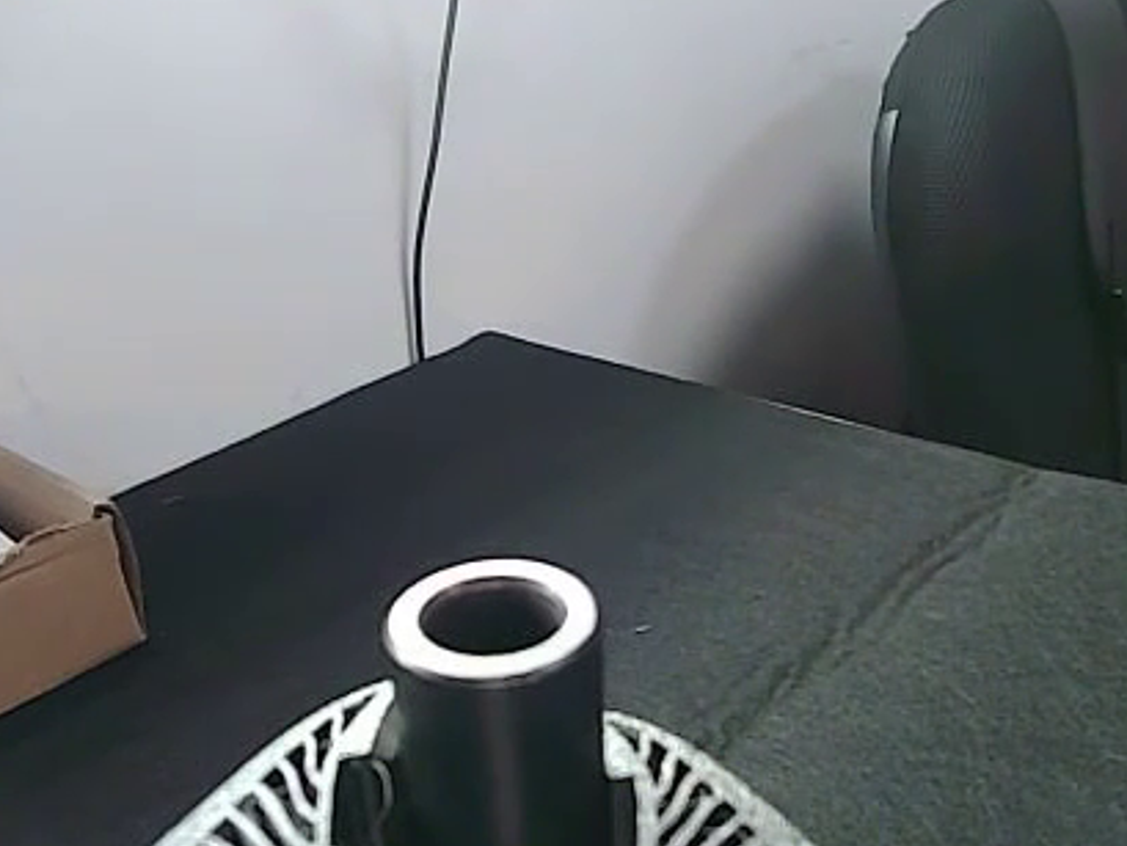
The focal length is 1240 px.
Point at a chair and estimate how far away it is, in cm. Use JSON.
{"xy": [1073, 208], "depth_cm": 71.1}
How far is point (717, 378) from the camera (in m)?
0.827
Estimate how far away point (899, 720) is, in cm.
36.9
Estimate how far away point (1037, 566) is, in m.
0.440
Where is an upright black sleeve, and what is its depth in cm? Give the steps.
Position in the image: (494, 789)
Endpoints: (373, 770), (604, 770)
Size in pixels = 604 - 373 = 231 px
Physical size ≈ 2.2 cm
Depth = focal length · physical size / size in pixels = 1240 · 2.2 / 231 = 11.8 cm
